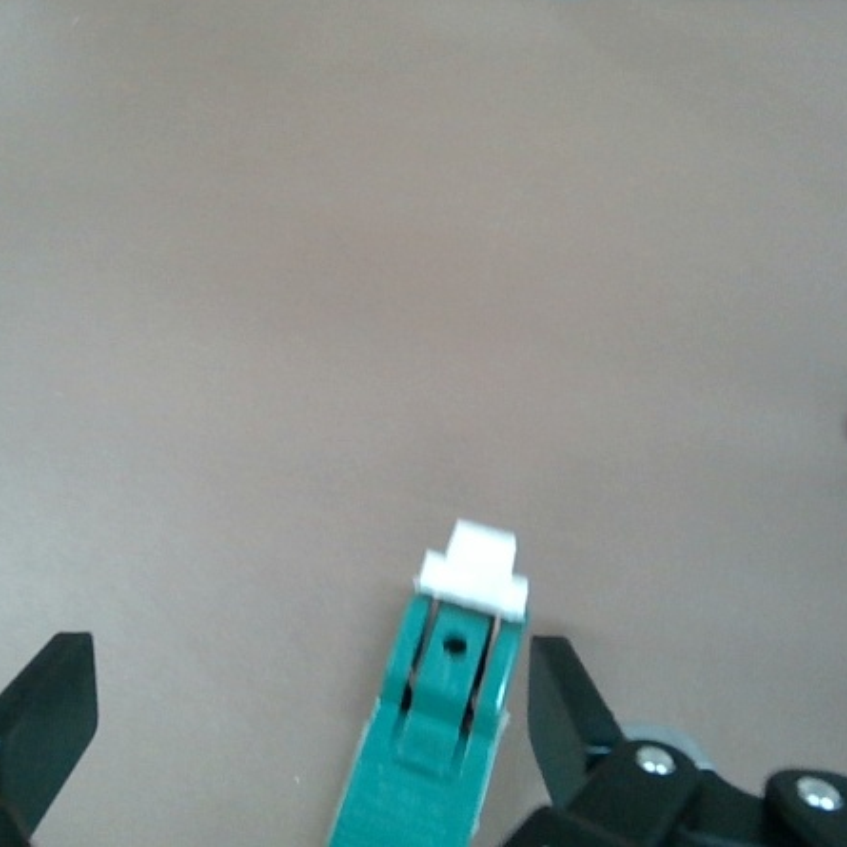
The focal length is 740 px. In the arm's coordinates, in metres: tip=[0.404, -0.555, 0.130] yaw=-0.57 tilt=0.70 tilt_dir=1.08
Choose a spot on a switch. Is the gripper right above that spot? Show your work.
Switch: at (440, 726)
Where the gripper would land: (354, 756)
Offset right in the picture ≈ 0.030 m
Offset up in the picture ≈ 0.007 m
Picture right, in the arm's axes = (cos(yaw), sin(yaw)) = (cos(-0.57), sin(-0.57)) = (0.842, -0.540)
Picture up, in the arm's axes = (-sin(yaw), cos(yaw)) = (0.540, 0.842)
Move = offset right × picture right + offset up × picture up = 0.030 × (0.842, -0.540) + 0.007 × (0.540, 0.842) = (0.029, -0.010) m
Goal = tip + move = (0.404, -0.555) + (0.029, -0.010) = (0.433, -0.565) m
Length of the move = √(0.029² + (-0.010)²) = 0.031 m
Lined up (within 0.02 m)? 0.031 ≥ 0.02, so no
